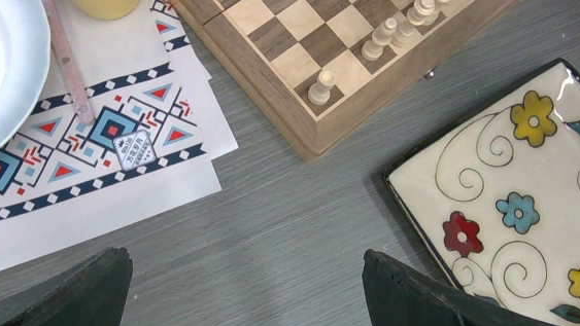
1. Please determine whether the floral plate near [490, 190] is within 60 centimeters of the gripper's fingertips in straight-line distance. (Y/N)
Y.
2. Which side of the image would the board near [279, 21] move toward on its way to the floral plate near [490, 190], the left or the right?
Right.
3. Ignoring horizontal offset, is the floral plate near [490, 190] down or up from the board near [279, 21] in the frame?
Down.
